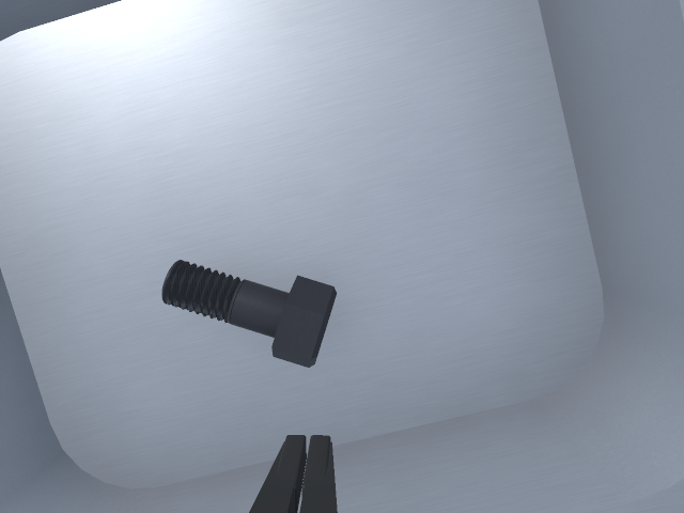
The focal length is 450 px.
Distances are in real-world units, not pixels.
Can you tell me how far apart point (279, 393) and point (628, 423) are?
0.110m

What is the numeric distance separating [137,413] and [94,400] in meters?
0.017

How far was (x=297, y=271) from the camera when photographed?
161 mm

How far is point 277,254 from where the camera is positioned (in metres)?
0.161

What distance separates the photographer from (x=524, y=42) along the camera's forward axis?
5.96 inches

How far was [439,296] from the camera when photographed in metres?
0.160

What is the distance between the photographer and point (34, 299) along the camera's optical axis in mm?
166

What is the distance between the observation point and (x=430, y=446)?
14.9cm

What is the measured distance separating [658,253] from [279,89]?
0.413ft

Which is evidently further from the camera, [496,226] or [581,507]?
[496,226]

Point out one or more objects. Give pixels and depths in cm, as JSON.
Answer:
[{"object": "bolt", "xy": [257, 307], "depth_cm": 14.3}, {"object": "bin", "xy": [377, 187], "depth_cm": 15.8}]

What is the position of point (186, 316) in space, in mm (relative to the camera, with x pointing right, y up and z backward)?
(-57, -22, -164)

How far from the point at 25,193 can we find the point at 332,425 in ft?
0.458

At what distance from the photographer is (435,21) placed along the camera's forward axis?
5.99 inches

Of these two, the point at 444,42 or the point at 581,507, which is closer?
the point at 581,507

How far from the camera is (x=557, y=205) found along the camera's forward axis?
156mm

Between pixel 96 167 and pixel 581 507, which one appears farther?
pixel 96 167

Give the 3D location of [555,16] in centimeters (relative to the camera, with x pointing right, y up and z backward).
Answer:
(6.7, 7.5, -14.2)
